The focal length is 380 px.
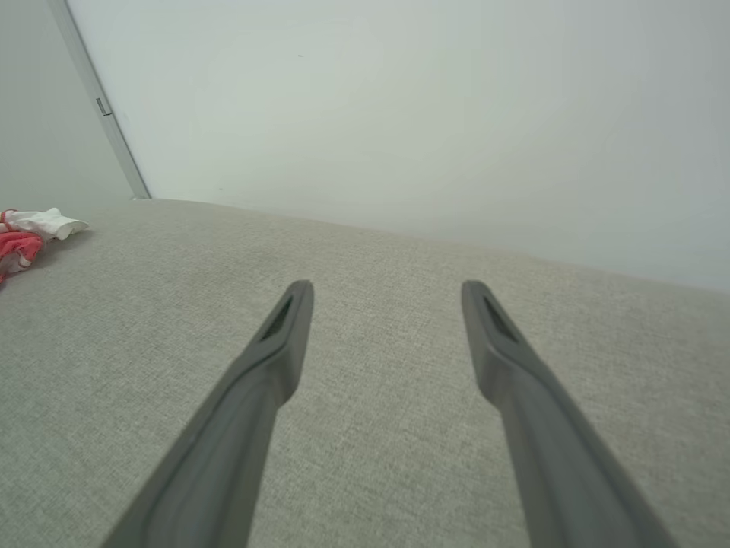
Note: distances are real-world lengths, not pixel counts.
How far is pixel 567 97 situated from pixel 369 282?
0.304 m

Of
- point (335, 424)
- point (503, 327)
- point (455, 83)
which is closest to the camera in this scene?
point (503, 327)

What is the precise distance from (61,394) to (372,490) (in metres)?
0.199

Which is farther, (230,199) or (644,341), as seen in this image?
(230,199)

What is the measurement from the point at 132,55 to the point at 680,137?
2.902 ft

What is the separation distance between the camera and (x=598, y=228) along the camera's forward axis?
432 millimetres

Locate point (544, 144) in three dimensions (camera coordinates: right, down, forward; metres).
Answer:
(0.208, -0.150, 0.419)

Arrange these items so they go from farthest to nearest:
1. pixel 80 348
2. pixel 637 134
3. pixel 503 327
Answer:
pixel 637 134, pixel 80 348, pixel 503 327

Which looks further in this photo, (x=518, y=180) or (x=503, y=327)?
(x=518, y=180)

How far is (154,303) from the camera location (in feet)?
0.975

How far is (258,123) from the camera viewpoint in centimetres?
62.8

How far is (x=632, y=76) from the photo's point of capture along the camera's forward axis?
345 mm

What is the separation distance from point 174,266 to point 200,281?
0.050 meters

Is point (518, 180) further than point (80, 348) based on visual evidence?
Yes

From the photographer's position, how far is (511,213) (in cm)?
47.9

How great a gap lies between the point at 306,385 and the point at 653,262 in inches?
17.10

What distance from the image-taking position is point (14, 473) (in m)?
0.186

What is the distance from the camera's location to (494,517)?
14.4 cm

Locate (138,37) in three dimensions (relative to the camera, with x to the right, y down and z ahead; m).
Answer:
(-0.415, -0.432, 0.671)

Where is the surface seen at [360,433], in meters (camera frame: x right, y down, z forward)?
(-0.002, 0.078, 0.181)

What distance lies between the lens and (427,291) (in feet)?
0.911

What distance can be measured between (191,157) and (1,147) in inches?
13.02

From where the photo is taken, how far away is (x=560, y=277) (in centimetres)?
28.5
